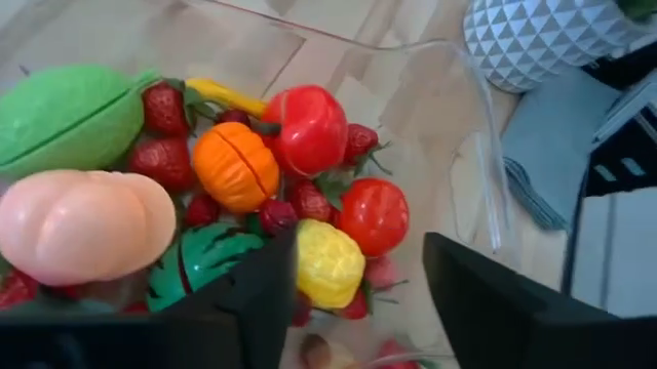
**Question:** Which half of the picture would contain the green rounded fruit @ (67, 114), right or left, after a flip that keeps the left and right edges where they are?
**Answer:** Left.

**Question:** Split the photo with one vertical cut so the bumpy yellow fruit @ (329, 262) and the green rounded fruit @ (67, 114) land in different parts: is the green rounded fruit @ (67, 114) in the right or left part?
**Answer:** Left.

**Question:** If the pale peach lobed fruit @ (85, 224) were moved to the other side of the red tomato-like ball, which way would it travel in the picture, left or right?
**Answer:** Right.

